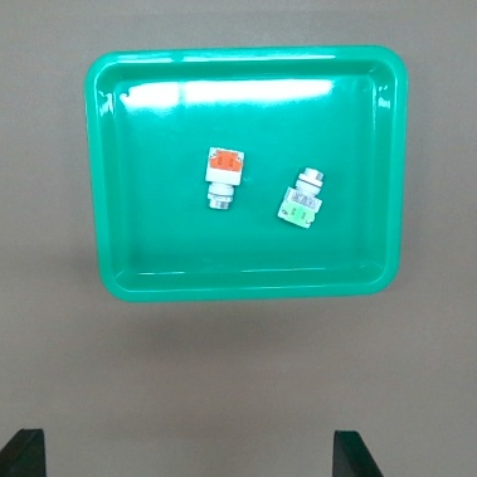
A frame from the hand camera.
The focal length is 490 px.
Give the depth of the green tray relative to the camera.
I'd estimate 536 mm.

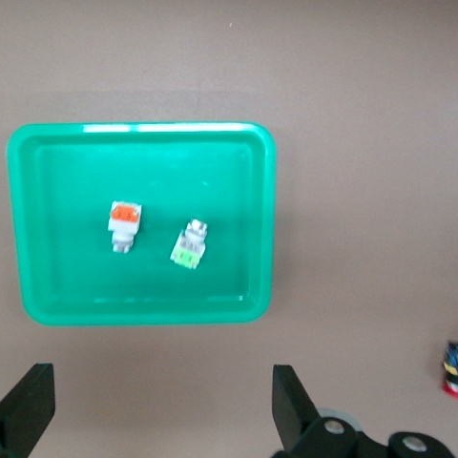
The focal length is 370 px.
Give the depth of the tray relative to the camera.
I'd estimate 482 mm.

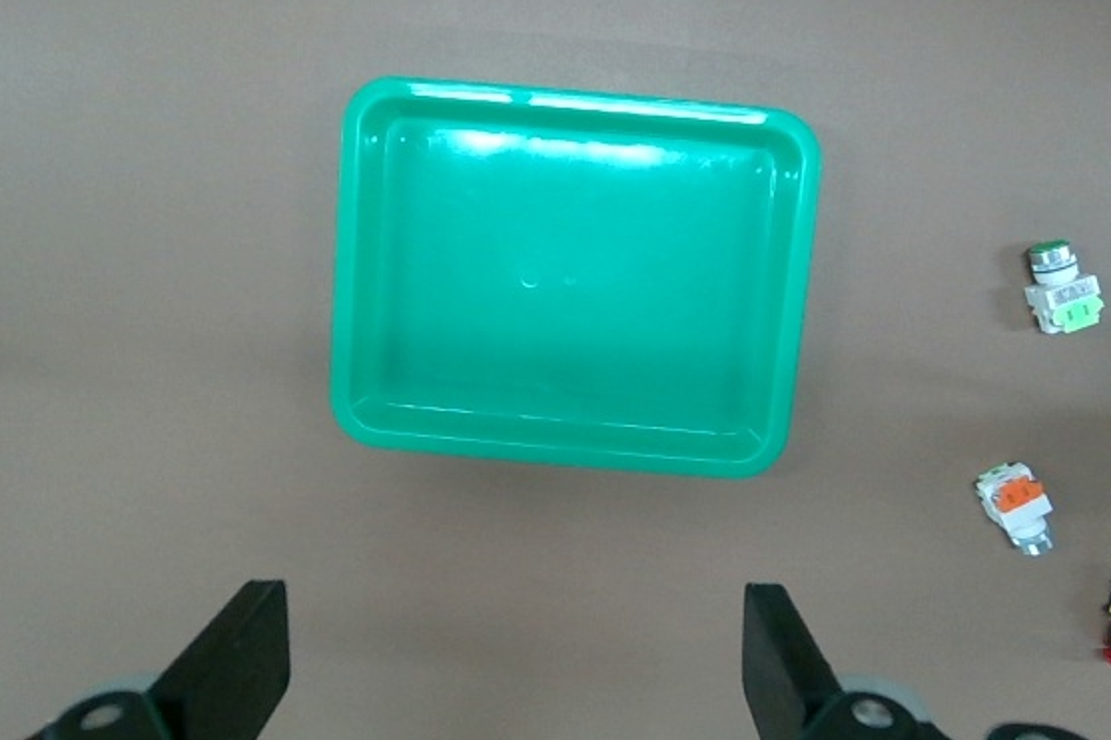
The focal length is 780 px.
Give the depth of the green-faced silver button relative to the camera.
I'd estimate 541 mm.

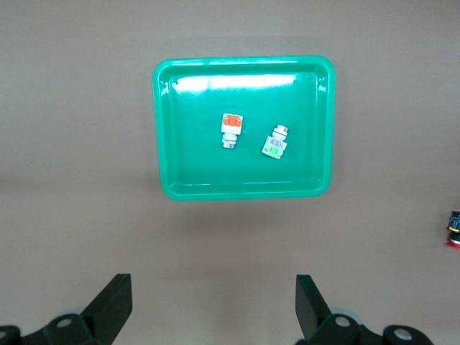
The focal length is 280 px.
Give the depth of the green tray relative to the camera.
I'd estimate 563 mm.

